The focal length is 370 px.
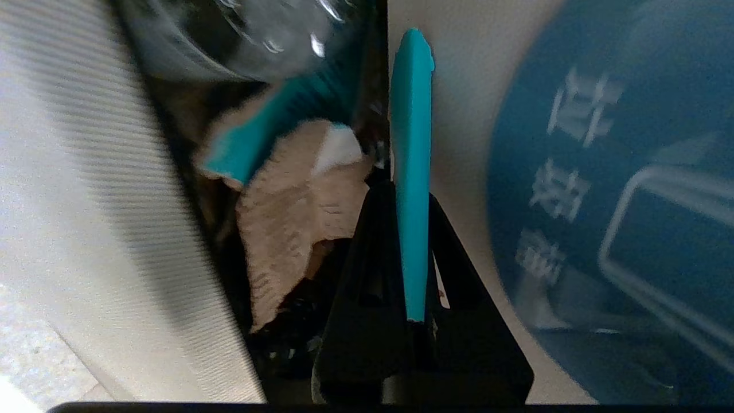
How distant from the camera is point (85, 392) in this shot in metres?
0.652

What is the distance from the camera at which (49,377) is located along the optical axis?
0.595 m
